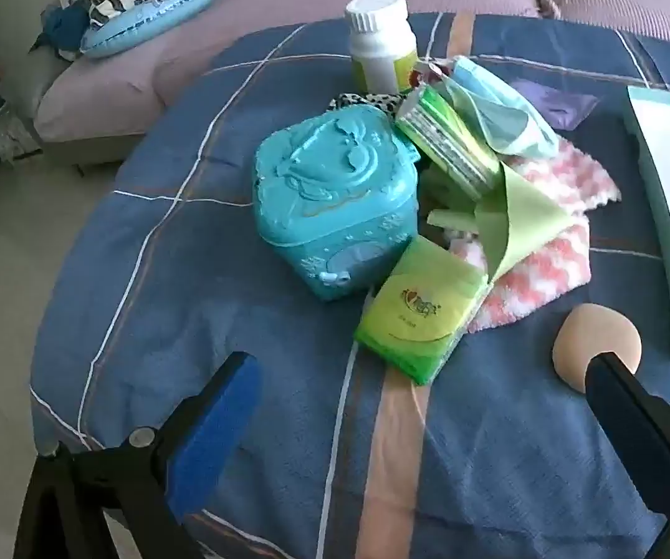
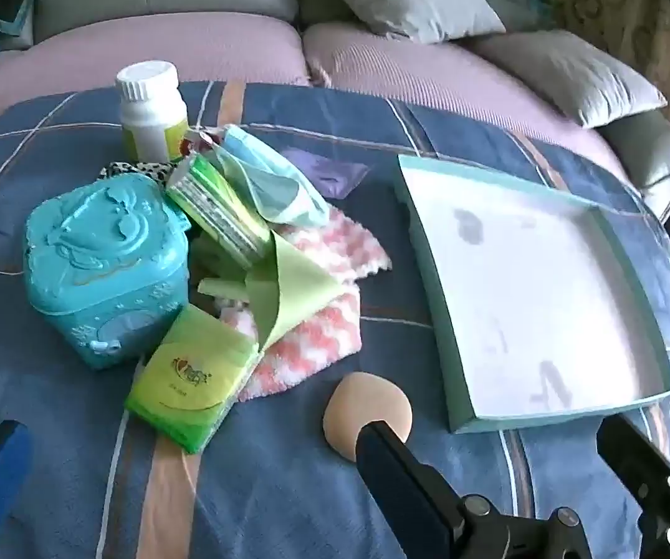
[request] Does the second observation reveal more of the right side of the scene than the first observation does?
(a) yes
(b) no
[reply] a
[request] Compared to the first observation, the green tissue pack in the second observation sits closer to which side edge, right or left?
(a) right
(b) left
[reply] b
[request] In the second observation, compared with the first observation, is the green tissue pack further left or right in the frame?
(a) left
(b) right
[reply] a
